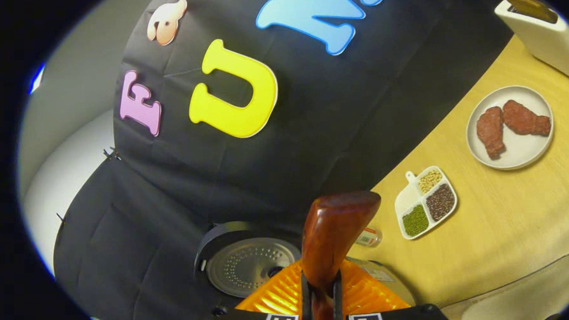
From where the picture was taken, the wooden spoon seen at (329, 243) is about 8.0 cm away.
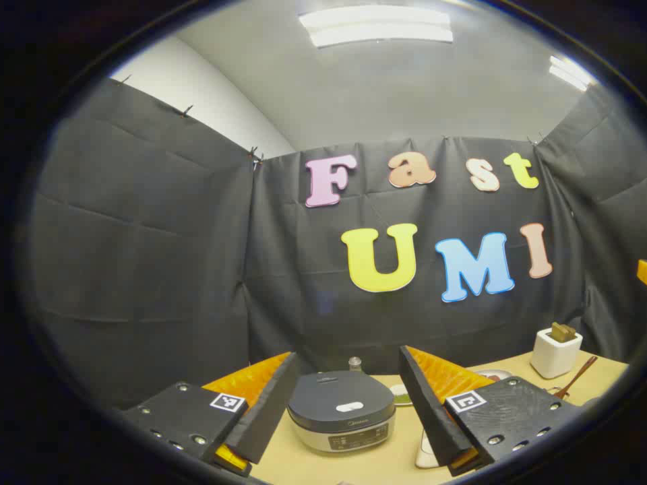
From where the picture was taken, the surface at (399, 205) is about 99.7 cm away.
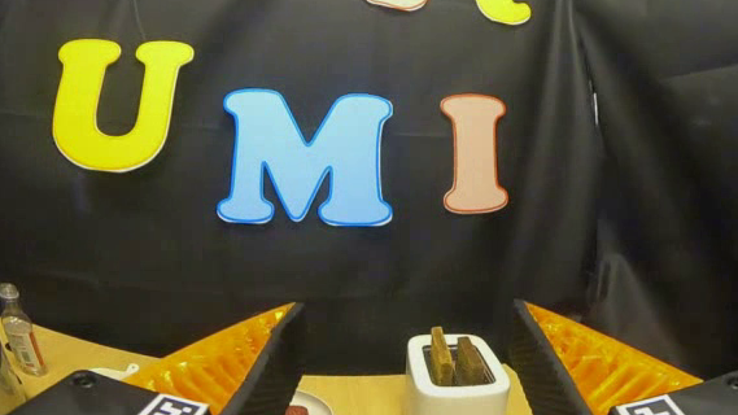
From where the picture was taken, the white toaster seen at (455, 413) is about 44.7 cm away.
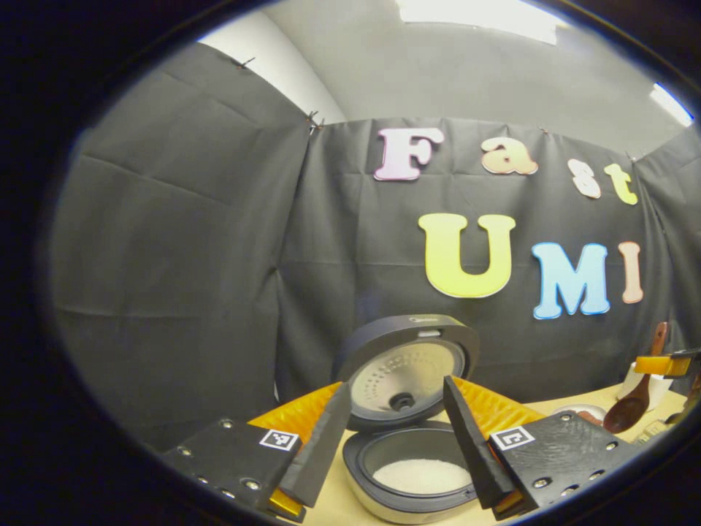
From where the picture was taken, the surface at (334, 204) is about 93.9 cm away.
